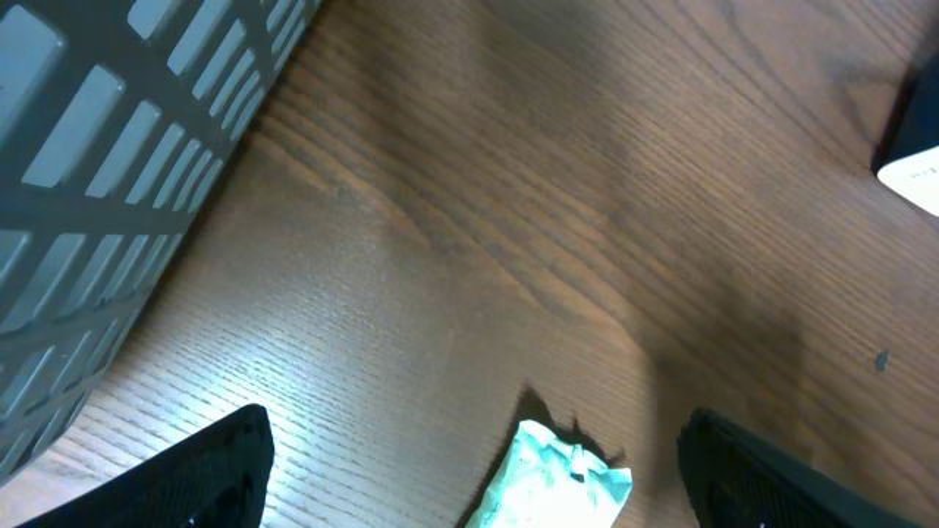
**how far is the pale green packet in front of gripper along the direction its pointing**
4.4 inches.

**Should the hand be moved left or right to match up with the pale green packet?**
Right.

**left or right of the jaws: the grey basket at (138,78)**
Left.

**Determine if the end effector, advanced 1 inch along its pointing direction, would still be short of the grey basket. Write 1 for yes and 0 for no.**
1

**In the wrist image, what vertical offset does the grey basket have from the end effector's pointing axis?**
Up 2.5 inches.

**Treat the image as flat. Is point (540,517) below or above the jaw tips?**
Below.

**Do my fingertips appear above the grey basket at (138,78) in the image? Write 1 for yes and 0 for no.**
0.

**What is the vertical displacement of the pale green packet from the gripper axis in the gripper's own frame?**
Down 6.2 inches.

